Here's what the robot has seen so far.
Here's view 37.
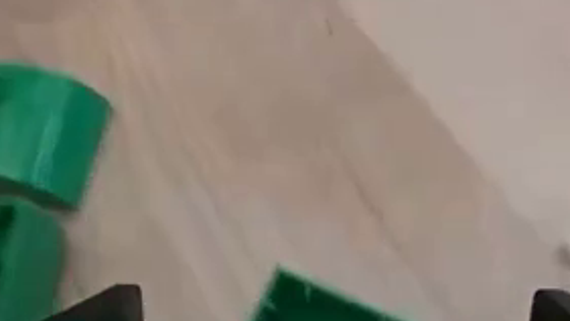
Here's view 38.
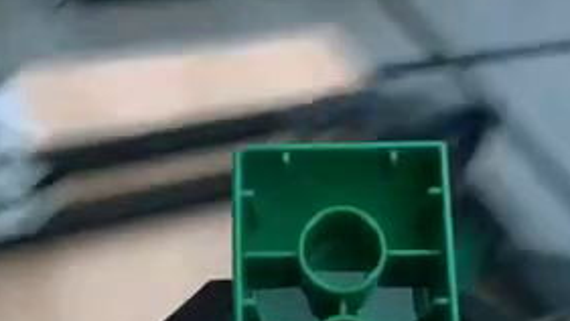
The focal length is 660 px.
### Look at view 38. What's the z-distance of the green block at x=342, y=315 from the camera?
About 8.6 centimeters.

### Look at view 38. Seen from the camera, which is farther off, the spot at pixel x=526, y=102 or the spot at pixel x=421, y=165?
The spot at pixel x=526, y=102 is further.

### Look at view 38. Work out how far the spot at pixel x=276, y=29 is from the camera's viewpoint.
That's 211.8 centimeters.

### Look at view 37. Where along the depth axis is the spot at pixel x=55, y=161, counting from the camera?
16.3 centimeters.

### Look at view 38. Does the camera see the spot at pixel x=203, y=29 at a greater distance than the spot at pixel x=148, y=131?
Yes

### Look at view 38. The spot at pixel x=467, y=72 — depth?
Roughly 214.0 centimeters.

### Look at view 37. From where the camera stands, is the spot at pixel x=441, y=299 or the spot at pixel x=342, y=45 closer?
The closer one is the spot at pixel x=441, y=299.

